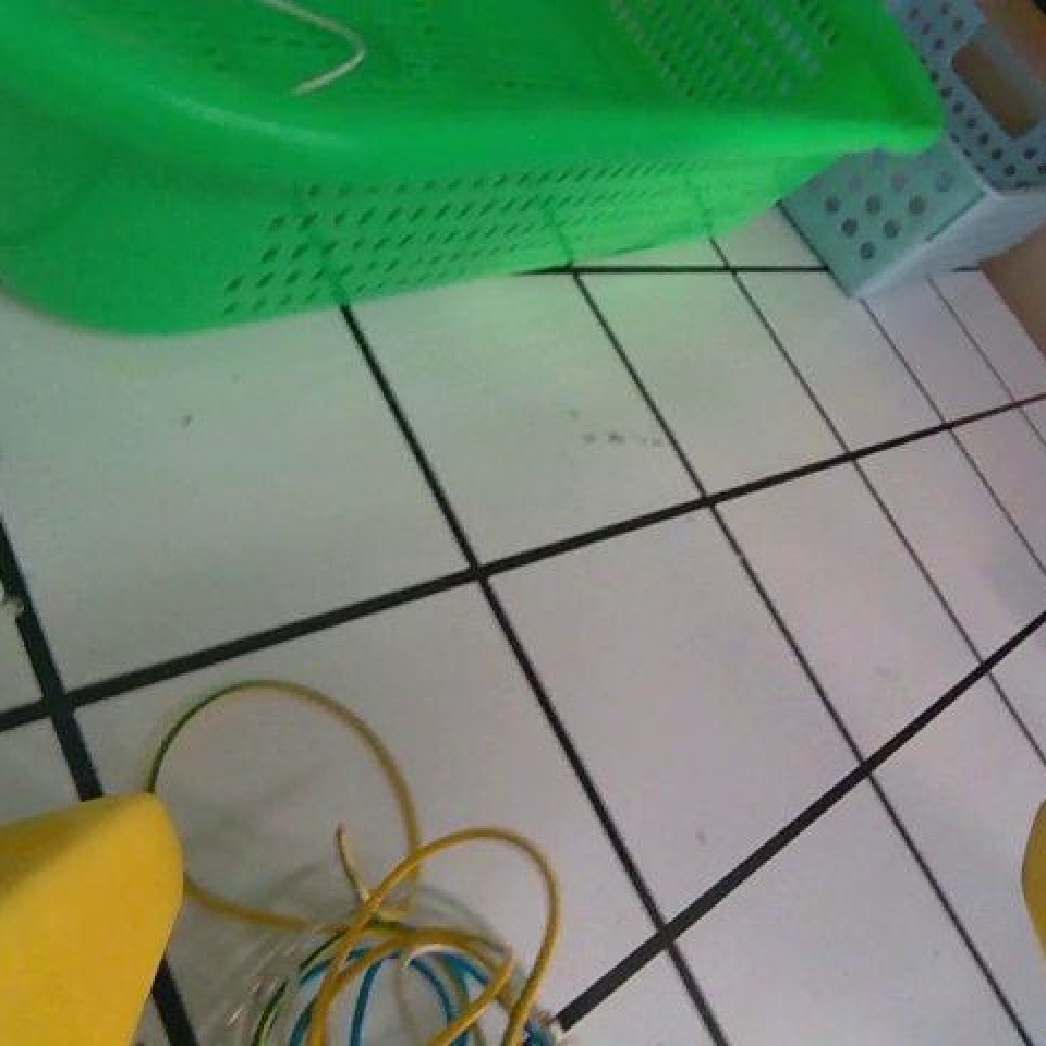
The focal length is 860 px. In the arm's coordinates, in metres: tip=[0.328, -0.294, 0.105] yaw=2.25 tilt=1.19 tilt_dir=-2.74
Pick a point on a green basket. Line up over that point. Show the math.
Green basket: at (94, 129)
Spot straight below the gripper: (327, 964)
Gap right in the picture ≈ -0.076 m
Gap up in the picture ≈ 0.083 m
Picture right, in the arm's axes = (cos(yaw), sin(yaw)) = (cos(2.25), sin(2.25)) = (-0.628, 0.778)
Picture up, in the arm's axes = (-sin(yaw), cos(yaw)) = (-0.778, -0.628)
Move = gap right · picture right + gap up · picture up = -0.076 · (-0.628, 0.778) + 0.083 · (-0.778, -0.628) = (-0.017, -0.111) m
Target = tip + move = (0.328, -0.294) + (-0.017, -0.111) = (0.311, -0.405) m
Length of the move = √((-0.017)² + (-0.111)²) = 0.112 m
Lined up to begin with (within 0.02 m)? 0.112 ≥ 0.02, so no
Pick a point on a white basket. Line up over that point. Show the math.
White basket: at (888, 219)
Spot straight below the gripper: (327, 964)
Gap right in the picture ≈ 0.198 m
Gap up in the picture ≈ 0.335 m
Picture right, in the arm's axes = (cos(yaw), sin(yaw)) = (cos(2.25), sin(2.25)) = (-0.628, 0.778)
Picture up, in the arm's axes = (-sin(yaw), cos(yaw)) = (-0.778, -0.628)
Move = gap right · picture right + gap up · picture up = 0.198 · (-0.628, 0.778) + 0.335 · (-0.778, -0.628) = (-0.385, -0.056) m
Target = tip + move = (0.328, -0.294) + (-0.385, -0.056) = (-0.057, -0.350) m
Length of the move = √((-0.385)² + (-0.056)²) = 0.389 m
Lined up to begin with (within 0.02 m)? 0.389 ≥ 0.02, so no
